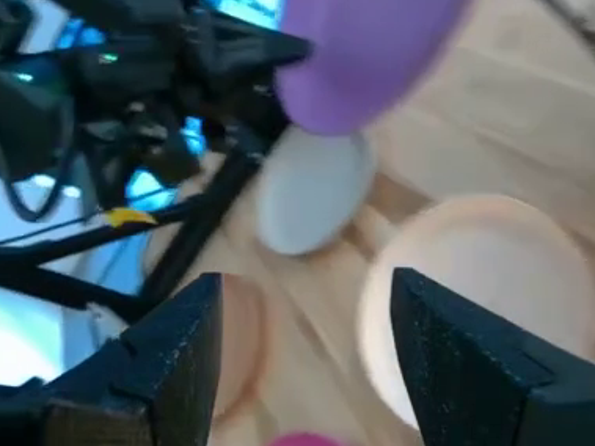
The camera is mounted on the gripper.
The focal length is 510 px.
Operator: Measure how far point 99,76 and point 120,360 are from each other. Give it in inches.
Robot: I'd say 12.4 in.
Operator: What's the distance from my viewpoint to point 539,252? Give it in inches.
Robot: Estimated at 15.2 in.
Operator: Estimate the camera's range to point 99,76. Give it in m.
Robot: 0.336 m, roughly.
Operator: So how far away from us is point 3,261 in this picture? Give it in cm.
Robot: It's roughly 65.0 cm from the lens.
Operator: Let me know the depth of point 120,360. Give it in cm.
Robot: Somewhere near 6.6 cm.
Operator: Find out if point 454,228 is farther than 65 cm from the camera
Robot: no
